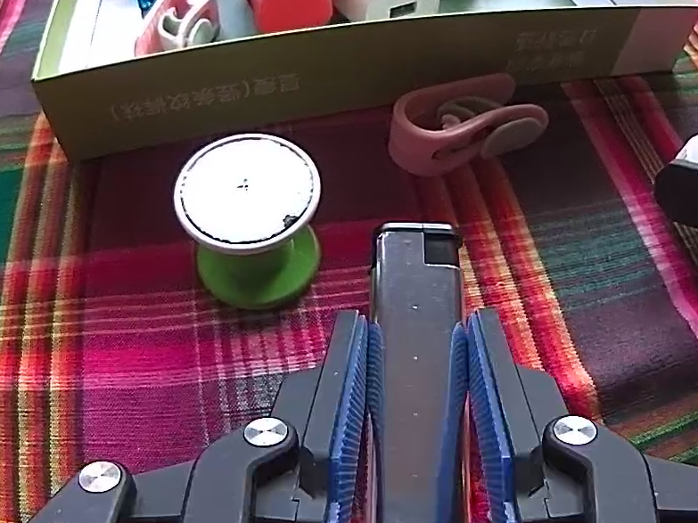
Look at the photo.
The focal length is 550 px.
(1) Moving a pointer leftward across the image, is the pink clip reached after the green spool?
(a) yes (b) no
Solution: (b) no
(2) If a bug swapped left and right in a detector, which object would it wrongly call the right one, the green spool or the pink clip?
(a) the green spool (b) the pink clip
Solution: (a) the green spool
